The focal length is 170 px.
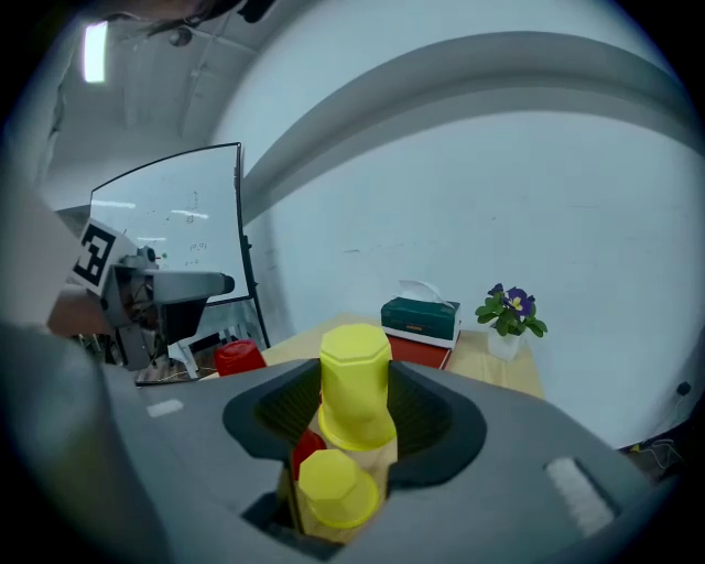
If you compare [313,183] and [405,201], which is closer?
[405,201]

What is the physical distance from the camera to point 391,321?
0.349 metres

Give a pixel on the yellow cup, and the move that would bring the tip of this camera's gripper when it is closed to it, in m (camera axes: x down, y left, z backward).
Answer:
(354, 380), offset (0.011, -0.006, 0.011)

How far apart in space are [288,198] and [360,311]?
0.659 metres

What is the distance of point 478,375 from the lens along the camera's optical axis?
0.772 ft

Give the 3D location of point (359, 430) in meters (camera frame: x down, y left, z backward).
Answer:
(0.120, -0.003, -0.105)

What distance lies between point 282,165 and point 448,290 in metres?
0.917

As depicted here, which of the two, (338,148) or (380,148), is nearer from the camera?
(380,148)

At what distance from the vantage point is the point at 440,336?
28.3 cm

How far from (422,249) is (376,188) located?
9.74 inches

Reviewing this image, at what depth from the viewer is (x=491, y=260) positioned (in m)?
0.352

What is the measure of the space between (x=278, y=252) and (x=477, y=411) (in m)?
0.999

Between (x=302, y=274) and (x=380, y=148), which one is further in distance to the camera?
(x=302, y=274)

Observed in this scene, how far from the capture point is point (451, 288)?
42.5 cm

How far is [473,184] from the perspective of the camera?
34.1cm

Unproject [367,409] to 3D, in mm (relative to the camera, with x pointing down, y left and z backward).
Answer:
(95, -8, -103)

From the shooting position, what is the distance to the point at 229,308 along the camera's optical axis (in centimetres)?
107.8

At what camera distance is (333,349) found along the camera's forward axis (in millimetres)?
100
